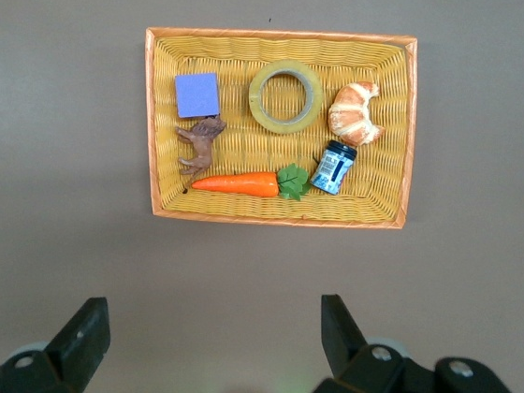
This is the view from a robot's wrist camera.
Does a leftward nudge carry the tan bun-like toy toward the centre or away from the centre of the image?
toward the centre

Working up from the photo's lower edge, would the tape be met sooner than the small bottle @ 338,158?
no

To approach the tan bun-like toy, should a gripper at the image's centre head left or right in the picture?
right

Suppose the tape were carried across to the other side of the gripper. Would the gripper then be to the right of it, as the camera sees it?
yes

